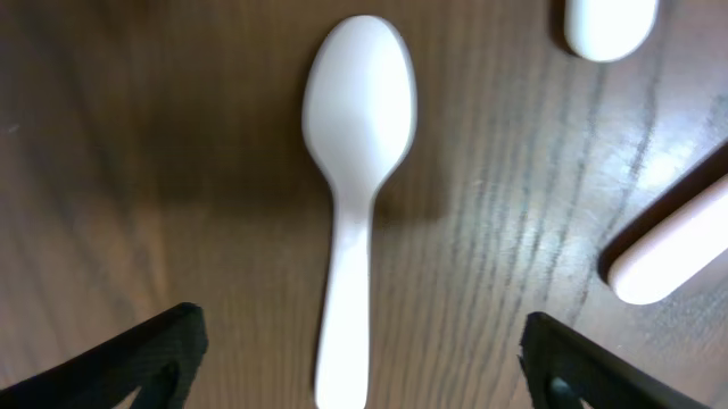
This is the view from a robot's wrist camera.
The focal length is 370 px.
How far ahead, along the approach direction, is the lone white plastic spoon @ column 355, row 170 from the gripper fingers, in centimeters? 4.8 centimeters
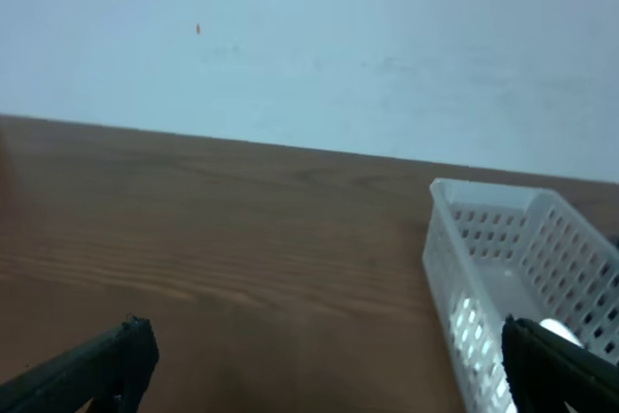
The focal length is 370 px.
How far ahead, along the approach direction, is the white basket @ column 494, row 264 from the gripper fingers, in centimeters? 26.1 centimeters
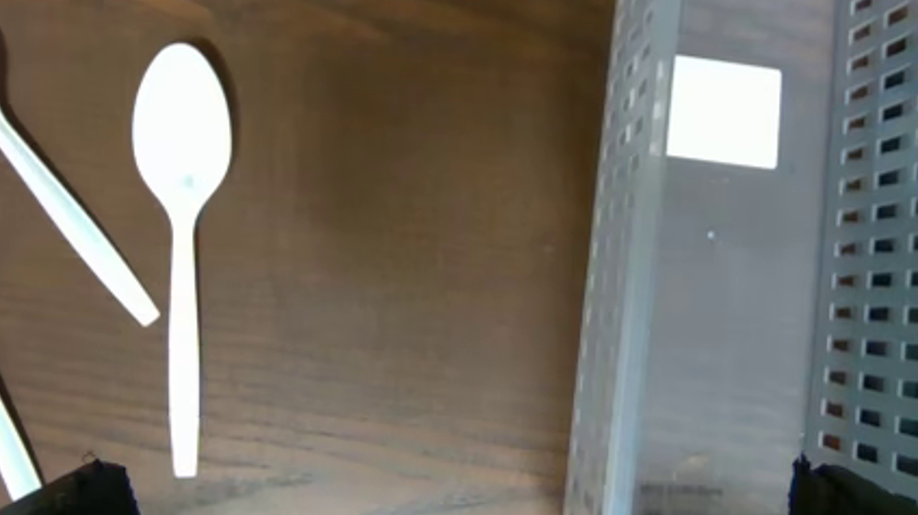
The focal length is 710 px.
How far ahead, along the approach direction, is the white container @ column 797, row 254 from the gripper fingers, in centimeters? 20.8 centimeters
